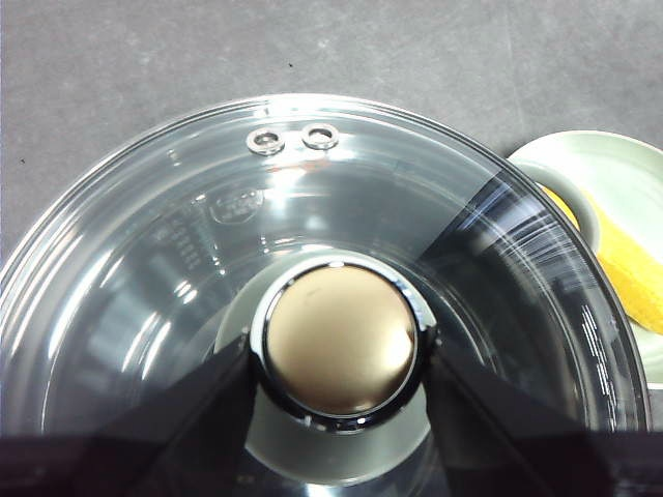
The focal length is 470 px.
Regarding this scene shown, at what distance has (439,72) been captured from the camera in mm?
431

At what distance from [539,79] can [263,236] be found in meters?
0.350

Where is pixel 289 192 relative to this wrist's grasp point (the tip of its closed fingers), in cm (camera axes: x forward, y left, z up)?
(7.4, 2.2, 5.2)

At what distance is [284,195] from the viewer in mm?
207

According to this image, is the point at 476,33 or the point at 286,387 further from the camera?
the point at 476,33

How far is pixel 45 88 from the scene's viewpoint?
39.1 cm

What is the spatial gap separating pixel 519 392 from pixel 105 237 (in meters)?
0.163

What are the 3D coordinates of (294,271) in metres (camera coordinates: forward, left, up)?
(0.115, 0.011, -0.006)

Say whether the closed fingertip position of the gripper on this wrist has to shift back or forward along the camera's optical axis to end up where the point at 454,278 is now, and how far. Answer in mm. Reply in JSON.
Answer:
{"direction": "forward", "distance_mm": 75}

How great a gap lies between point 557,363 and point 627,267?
174mm

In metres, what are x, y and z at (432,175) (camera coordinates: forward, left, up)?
(0.208, -0.041, 0.033)

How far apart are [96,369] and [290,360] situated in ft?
0.380

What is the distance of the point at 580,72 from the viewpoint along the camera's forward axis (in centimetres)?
44.3

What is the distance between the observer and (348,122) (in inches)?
8.28

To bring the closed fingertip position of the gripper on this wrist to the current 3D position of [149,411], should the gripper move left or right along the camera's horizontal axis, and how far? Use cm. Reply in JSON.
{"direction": "left", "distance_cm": 3.5}

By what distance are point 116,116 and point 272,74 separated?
135mm

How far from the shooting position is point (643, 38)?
47.1 cm

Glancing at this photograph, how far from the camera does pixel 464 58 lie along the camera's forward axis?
1.447 feet

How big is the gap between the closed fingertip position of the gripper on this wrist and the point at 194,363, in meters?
0.087

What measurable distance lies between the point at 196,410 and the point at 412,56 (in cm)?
41.9

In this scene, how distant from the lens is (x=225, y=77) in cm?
41.0

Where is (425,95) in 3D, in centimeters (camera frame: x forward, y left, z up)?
(41.8, -7.6, 13.6)

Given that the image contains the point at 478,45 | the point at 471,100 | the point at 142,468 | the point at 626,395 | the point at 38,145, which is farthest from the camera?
the point at 478,45

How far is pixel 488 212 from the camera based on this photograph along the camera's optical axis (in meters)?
0.203

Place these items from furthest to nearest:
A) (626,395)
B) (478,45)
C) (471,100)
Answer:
(478,45) → (471,100) → (626,395)

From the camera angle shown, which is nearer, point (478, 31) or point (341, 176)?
point (341, 176)

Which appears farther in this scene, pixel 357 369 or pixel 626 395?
pixel 626 395
